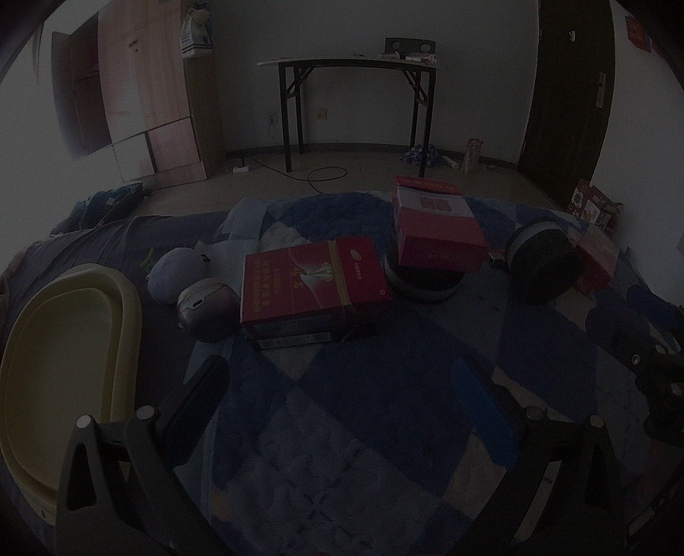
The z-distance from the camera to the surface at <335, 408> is 5.9 in.
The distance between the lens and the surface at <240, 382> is 6.2 in.
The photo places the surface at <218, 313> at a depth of 6.4 in.
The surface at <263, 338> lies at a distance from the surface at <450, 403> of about 4.9 in.
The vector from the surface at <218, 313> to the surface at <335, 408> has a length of 3.8 in.
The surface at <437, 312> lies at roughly 7.5 in from the camera.
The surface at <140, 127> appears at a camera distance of 44.1 in.
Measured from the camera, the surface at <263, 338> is 6.2 in away.
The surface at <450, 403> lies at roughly 5.8 in from the camera.
